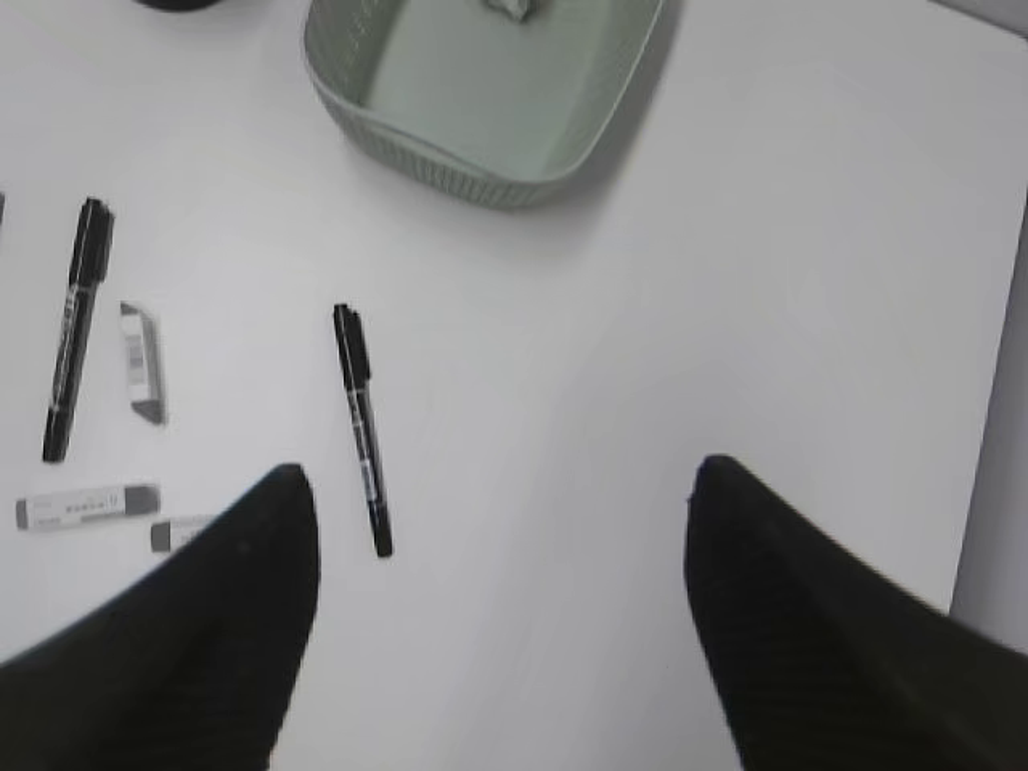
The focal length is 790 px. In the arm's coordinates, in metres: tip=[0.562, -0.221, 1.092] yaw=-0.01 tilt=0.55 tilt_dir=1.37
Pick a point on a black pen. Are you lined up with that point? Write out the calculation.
Black pen: at (355, 362)
Going straight down, the gripper lands at: (432, 465)
Offset right in the image ~ -0.041 m
Offset up in the image ~ 0.056 m
Image right, in the arm's axes = (cos(yaw), sin(yaw)) = (cos(-0.01), sin(-0.01)) = (1.000, -0.010)
Image up, in the arm's axes = (-sin(yaw), cos(yaw)) = (0.010, 1.000)
Move = offset right * image right + offset up * image up = -0.041 * (1.000, -0.010) + 0.056 * (0.010, 1.000) = (-0.040, 0.056) m
Goal = tip + move = (0.562, -0.221) + (-0.040, 0.056) = (0.522, -0.165) m
Length of the move = sqrt((-0.040)**2 + 0.056**2) = 0.069 m
Lined up (within 0.02 m)? 0.069 >= 0.02, so no
